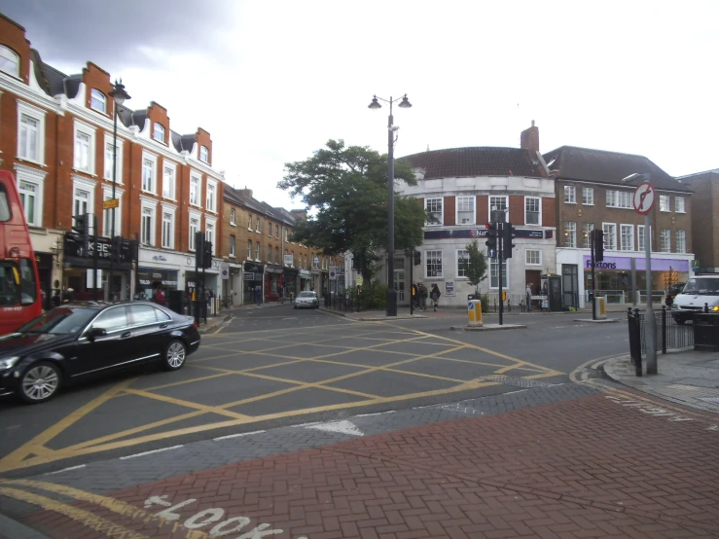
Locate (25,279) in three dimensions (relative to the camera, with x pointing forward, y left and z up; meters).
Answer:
(9.91, 7.05, -0.22)

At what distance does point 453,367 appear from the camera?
31.1 feet

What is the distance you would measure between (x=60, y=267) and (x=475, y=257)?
2253 cm

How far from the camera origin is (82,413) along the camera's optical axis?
6242mm

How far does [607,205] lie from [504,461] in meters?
37.6

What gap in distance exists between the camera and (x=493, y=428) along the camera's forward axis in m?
5.45

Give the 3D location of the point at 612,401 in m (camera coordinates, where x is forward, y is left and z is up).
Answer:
(6.80, -3.67, -1.91)

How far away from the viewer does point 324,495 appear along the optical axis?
3.67 m

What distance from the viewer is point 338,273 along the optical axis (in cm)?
3775

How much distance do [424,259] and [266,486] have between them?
30.8 meters

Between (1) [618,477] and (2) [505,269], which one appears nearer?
(1) [618,477]

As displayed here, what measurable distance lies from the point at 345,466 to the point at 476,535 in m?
1.49

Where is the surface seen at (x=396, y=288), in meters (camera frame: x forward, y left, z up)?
(34.50, -2.72, -1.40)

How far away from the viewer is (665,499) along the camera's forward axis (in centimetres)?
362

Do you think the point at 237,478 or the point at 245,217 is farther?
the point at 245,217

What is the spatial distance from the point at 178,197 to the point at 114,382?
27580mm

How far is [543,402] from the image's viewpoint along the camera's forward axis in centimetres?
672

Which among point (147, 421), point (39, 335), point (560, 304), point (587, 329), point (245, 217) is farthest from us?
point (245, 217)

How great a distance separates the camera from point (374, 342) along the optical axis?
1323cm

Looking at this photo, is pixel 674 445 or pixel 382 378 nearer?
pixel 674 445

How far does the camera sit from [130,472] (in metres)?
4.27

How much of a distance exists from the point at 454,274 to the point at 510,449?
29.0 metres

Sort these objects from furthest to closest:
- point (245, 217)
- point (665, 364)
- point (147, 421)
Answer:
point (245, 217) → point (665, 364) → point (147, 421)
